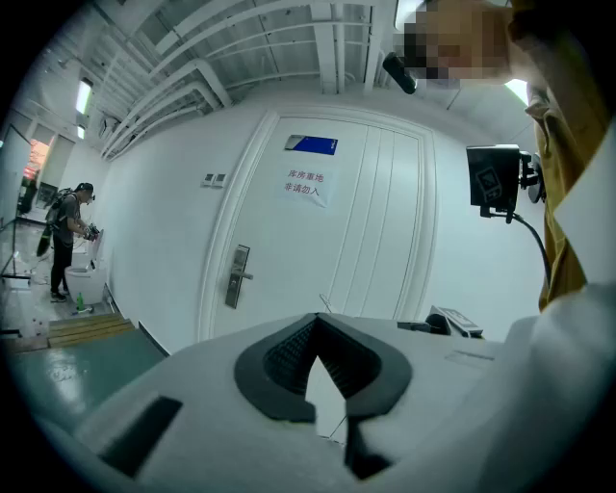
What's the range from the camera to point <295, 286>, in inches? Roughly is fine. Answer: It's roughly 21 in from the lens.
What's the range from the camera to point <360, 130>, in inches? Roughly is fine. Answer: 23 in.
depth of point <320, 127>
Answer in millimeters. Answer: Roughly 613 mm from the viewpoint.
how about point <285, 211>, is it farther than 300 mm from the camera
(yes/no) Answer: Yes.
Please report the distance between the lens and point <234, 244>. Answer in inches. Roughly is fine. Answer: I'd say 23 in.
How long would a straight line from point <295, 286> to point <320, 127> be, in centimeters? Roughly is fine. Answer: Straight line: 76 cm.
